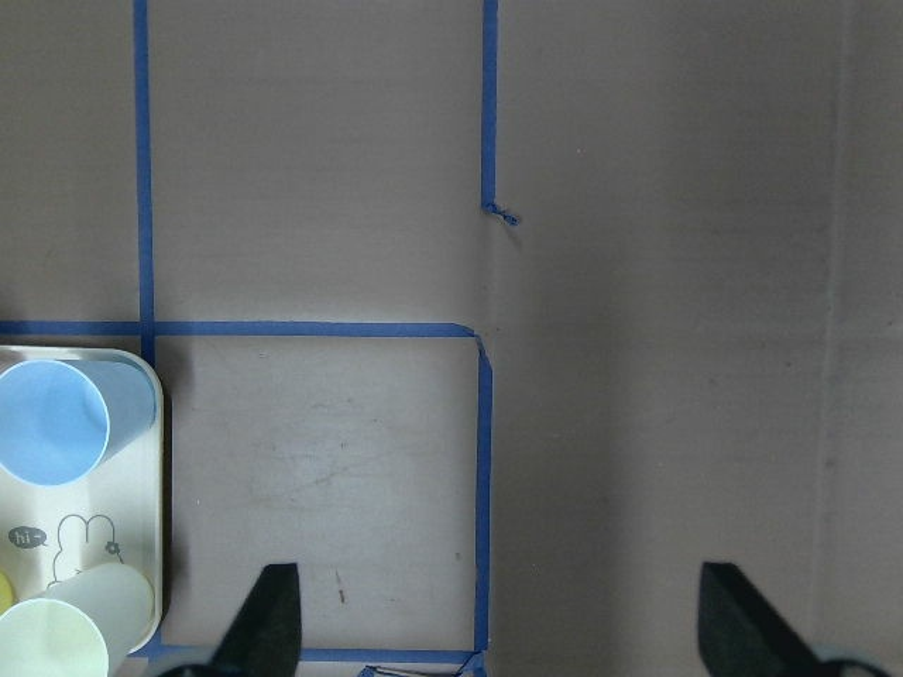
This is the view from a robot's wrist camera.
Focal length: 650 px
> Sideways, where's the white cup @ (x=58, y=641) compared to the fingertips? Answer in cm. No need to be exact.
Left by 28 cm
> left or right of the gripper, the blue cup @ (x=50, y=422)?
Left
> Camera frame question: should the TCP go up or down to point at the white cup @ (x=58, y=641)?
Down
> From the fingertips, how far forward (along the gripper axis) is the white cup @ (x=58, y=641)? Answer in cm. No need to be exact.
26 cm
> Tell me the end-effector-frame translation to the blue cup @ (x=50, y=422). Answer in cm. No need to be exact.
Left by 28 cm, down by 3 cm, forward by 27 cm
